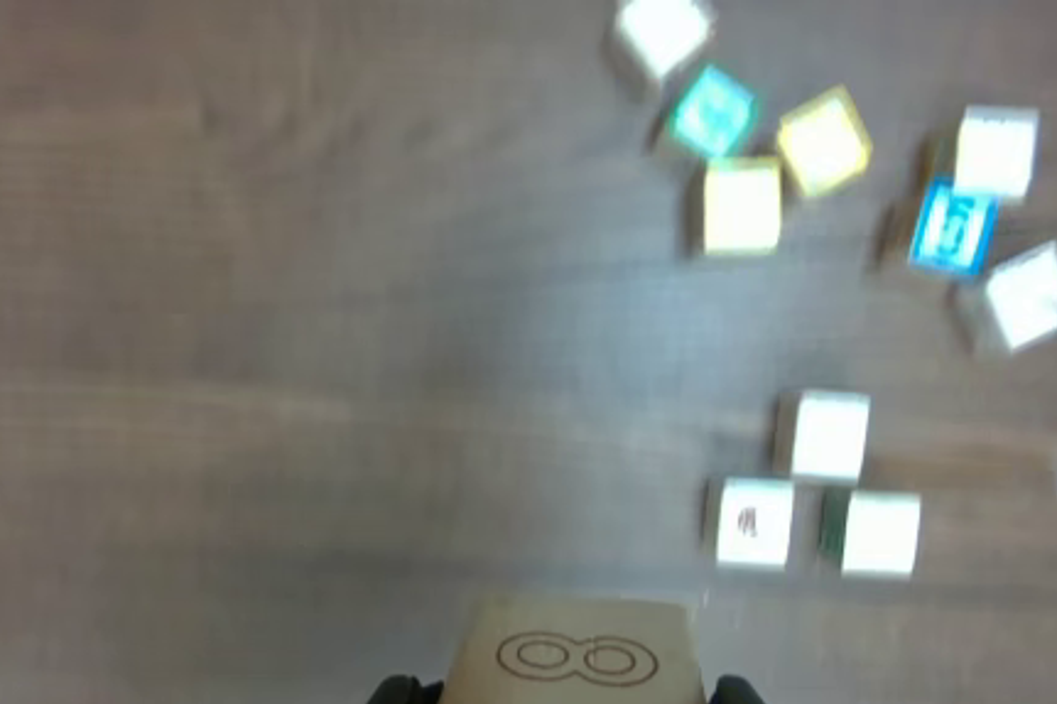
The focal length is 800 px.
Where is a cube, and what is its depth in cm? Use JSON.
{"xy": [822, 136], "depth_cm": 31.8}
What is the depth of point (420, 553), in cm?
36.2
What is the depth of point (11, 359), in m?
0.351
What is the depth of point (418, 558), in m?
0.362
